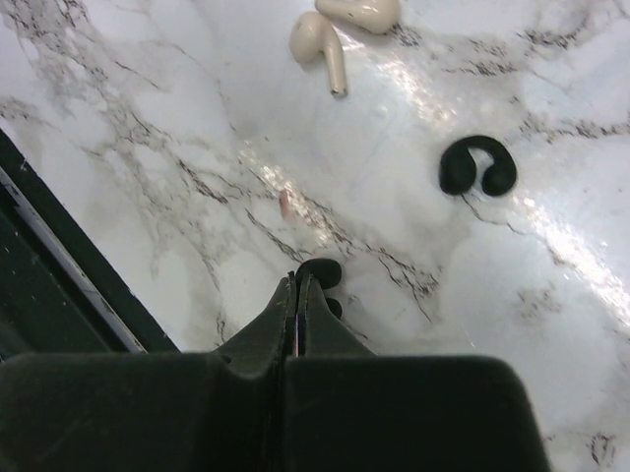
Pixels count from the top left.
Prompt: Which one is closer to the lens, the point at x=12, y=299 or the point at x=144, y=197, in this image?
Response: point at x=144, y=197

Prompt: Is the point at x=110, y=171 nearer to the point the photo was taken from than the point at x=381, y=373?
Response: nope

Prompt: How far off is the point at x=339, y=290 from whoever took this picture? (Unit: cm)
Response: 16.5

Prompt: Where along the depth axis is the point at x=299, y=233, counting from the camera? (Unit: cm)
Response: 16.6

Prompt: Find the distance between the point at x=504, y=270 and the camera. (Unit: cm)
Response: 14.6

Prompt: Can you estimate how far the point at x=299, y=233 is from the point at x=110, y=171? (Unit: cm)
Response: 10.1

